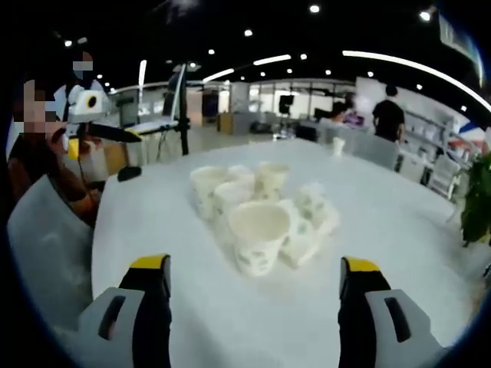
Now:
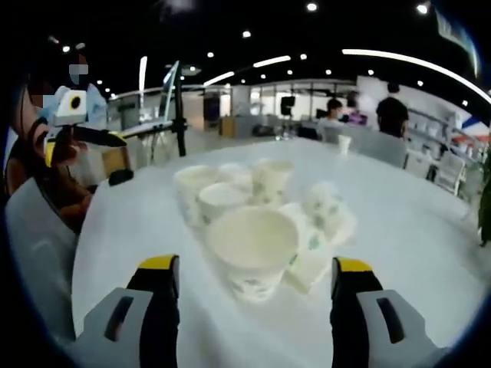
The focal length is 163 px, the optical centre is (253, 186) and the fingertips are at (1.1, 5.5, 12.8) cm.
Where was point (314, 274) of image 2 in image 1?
[302, 253]
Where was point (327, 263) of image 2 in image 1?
[313, 245]
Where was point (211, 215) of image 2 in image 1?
[224, 208]
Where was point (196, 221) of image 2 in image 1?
[208, 215]
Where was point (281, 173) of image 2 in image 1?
[279, 174]
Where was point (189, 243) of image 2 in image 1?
[201, 233]
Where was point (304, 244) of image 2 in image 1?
[295, 230]
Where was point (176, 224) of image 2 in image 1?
[186, 218]
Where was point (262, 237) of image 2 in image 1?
[264, 223]
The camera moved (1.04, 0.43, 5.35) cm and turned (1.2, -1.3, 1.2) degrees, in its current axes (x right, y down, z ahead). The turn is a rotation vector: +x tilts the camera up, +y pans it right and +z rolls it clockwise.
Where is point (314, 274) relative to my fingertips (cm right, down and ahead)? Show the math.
Same point in image 1: (302, 253)
Lens distortion: too large to triangulate
Depth ~ 13.3 cm
Right of the camera ~ 5.8 cm
Down from the camera ~ 8.4 cm
From the fingertips = (right, down, depth) - fingertips = (5.8, 8.4, 13.3) - (1.1, 5.5, 12.8) = (4.7, 2.9, 0.5) cm
If I closed now, would that point be between the fingertips? no
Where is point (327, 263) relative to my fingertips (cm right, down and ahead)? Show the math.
Same point in image 1: (313, 245)
Lens distortion: too large to triangulate
Depth ~ 14.2 cm
Right of the camera ~ 7.5 cm
Down from the camera ~ 7.9 cm
From the fingertips = (right, down, depth) - fingertips = (7.5, 7.9, 14.2) - (1.1, 5.5, 12.8) = (6.4, 2.4, 1.4) cm
If I closed now, would that point be between the fingertips? no
